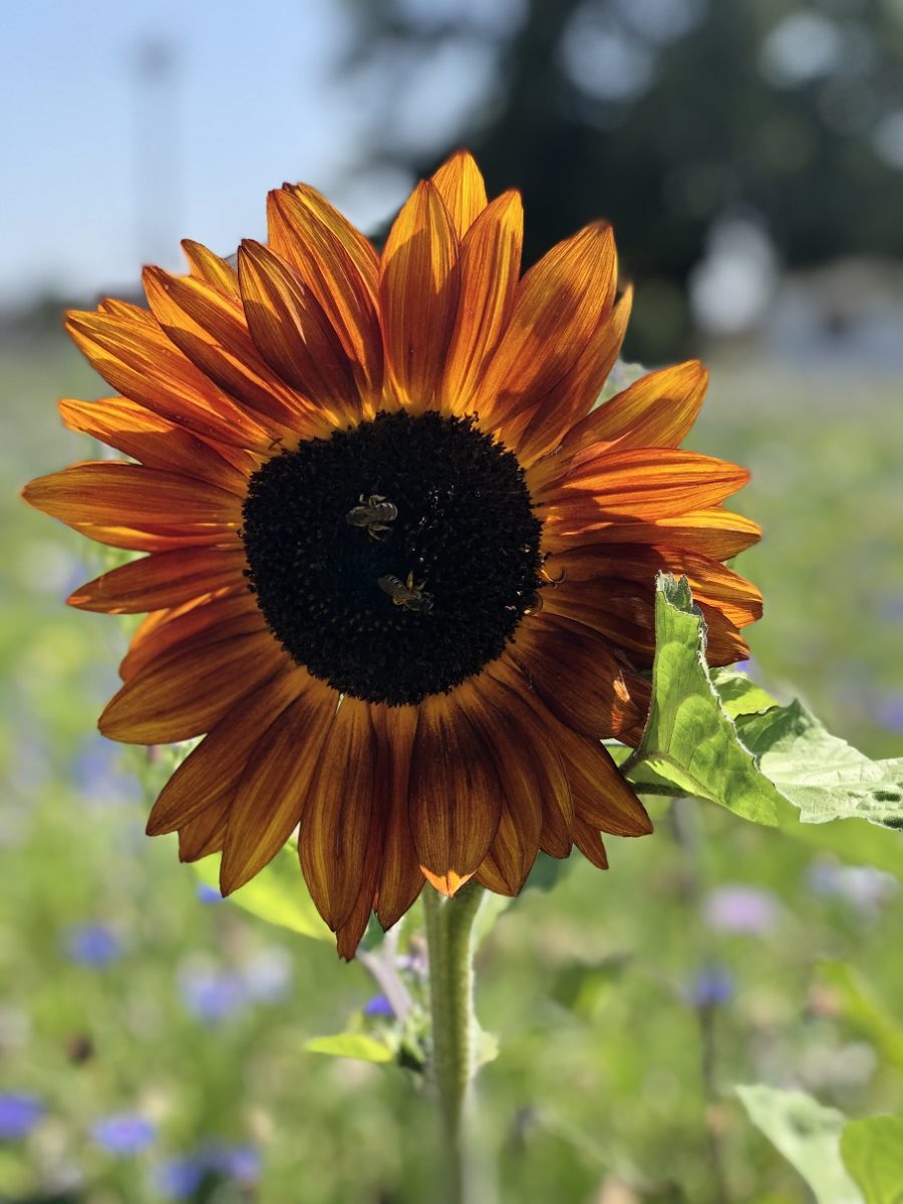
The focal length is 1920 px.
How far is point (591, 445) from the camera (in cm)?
42.6
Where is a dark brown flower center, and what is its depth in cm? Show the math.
Location: (393, 553)
Opposite edges: (249, 577), (541, 529)
Apparent span = √((541 − 249)² + (577 − 529)²) = 296 px
True span ≈ 6.7 cm
Distance = focal length × true span ÷ apparent span = 1920 × 6.7 ÷ 296 = 43.5 cm
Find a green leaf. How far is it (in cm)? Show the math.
Location: (694, 720)
Opposite edges: (658, 576), (728, 809)
Apparent span = √((728 − 658)² + (809 − 576)²) = 243 px
True span ≈ 4.9 cm
Distance = focal length × true span ÷ apparent span = 1920 × 4.9 ÷ 243 = 38.7 cm
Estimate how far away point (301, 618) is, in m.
0.441
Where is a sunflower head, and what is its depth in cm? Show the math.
Location: (392, 543)
Opposite edges: (308, 188), (404, 910)
Apparent span = √((404 − 308)² + (910 − 188)²) = 728 px
True span ≈ 16.4 cm
Distance = focal length × true span ÷ apparent span = 1920 × 16.4 ÷ 728 = 43.3 cm
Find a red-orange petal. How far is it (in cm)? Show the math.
Location: (417, 296)
Opposite edges: (413, 409), (425, 181)
Apparent span = √((425 − 413)² + (409 − 181)²) = 228 px
True span ≈ 5.0 cm
Distance = focal length × true span ÷ apparent span = 1920 × 5.0 ÷ 228 = 42.1 cm
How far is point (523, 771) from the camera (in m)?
0.426
